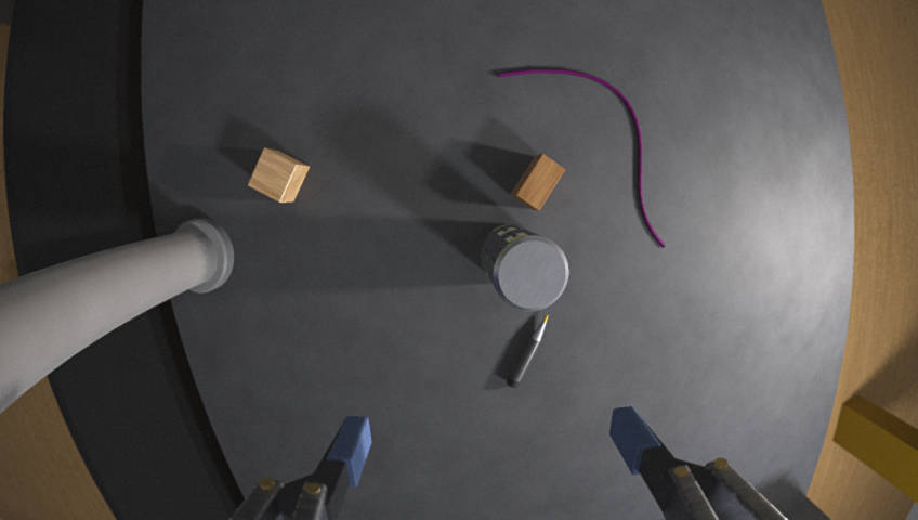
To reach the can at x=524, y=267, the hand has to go right.
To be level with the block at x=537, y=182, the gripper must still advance 28.8 cm.
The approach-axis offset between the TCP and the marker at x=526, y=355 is 31.1 cm.
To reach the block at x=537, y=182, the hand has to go right.
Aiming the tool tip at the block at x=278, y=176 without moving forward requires 20.1 cm to the left and 10.6 cm up.
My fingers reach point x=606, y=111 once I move 15.7 cm to the right, 18.3 cm up and 33.2 cm forward.
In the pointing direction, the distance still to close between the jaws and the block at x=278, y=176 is 27.0 cm.
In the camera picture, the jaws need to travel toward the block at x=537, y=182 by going up.
